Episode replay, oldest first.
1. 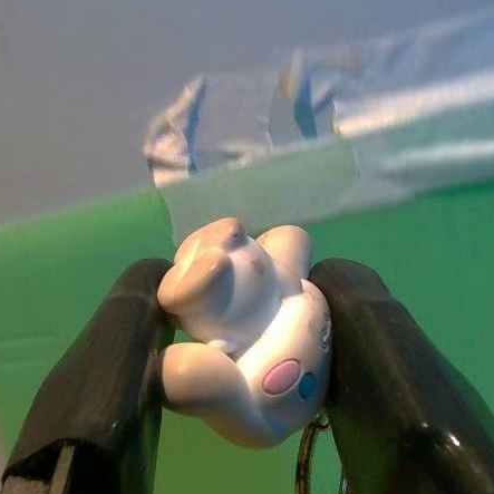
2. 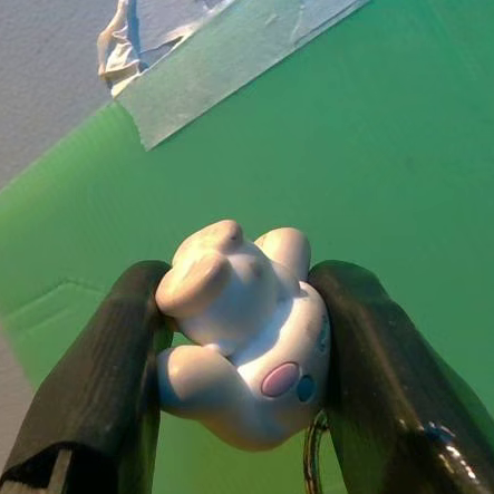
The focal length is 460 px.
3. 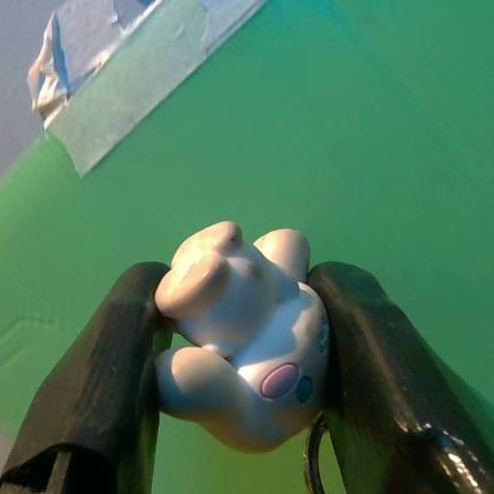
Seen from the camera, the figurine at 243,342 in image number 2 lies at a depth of 76 mm.
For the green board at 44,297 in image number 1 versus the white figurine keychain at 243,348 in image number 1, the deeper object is the green board.
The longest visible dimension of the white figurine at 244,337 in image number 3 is 36 mm.
